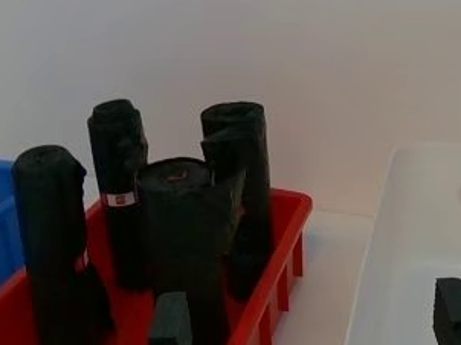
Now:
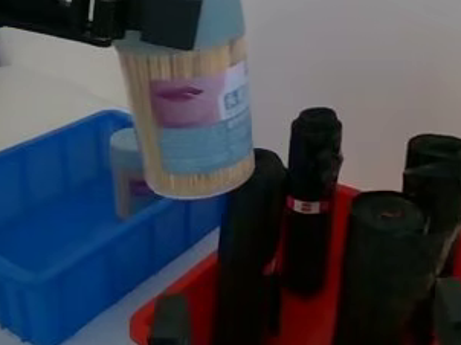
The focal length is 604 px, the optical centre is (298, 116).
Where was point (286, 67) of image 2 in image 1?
[93, 74]
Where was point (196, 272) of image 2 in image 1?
[9, 286]
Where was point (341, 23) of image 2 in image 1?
[136, 20]
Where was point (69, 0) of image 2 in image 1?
moved
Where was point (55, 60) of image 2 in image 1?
out of view
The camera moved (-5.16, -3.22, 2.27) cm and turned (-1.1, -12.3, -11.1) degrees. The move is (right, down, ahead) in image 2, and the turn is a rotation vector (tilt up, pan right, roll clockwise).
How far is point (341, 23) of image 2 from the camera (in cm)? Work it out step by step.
In image 1: (136, 20)
Lens distortion: small
With the camera's turn undone = (136, 20) rotated by (1.1, 12.3, 11.1) degrees = (290, -5)
Disparity in x = 290 - 341 = -51 px
Pixels from centre = 290 - 298 = -8 px
Depth = (focal length * move right - pixels from centre * move ahead) / disparity = (604 * (-5.16) - (-8) * 2.27) / (-51) = (-3116.64 - (-18.16)) / (-51) = -3098.48 / (-51) = 60.8 cm
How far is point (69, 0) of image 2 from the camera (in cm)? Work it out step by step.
In image 1: it moved, so can't triangulate
Depth by eye ~ 18.4 cm
